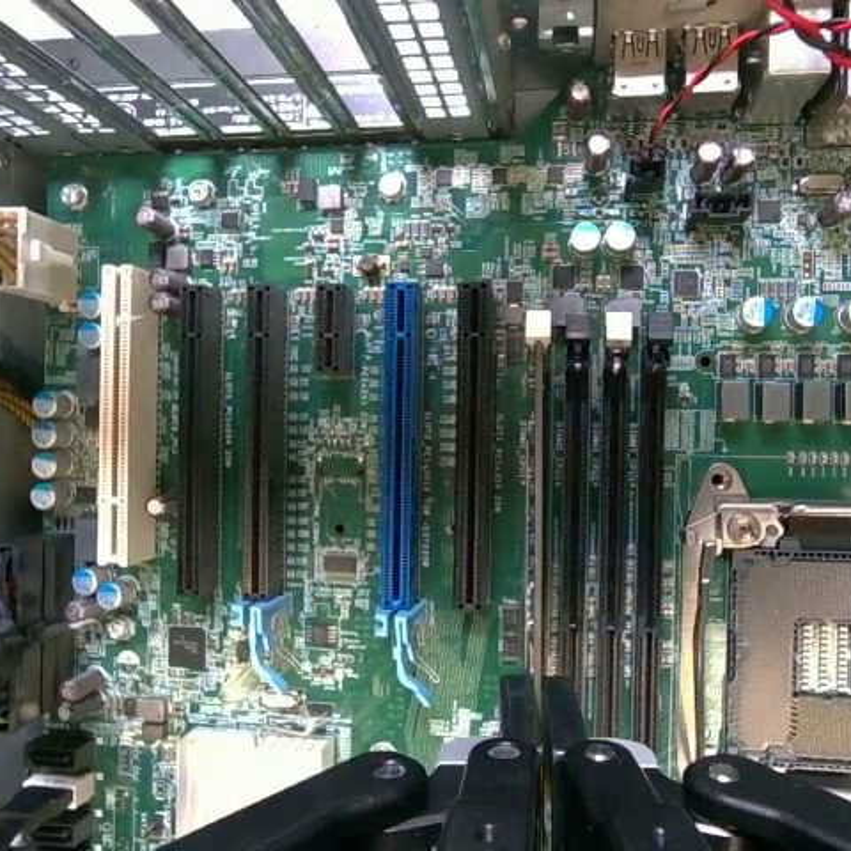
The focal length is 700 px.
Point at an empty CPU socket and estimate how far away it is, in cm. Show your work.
Position in the image: (830, 655)
Opposite edges: (826, 766), (833, 552)
Span in the image = √((833 − 826)² + (766 − 552)²) = 214 px
Actual span ≈ 5.8 cm
Depth = focal length × actual span / span in the image = 700 × 5.8 / 214 = 19.0 cm
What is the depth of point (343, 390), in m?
0.205
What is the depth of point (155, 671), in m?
0.212
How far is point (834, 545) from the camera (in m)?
0.187
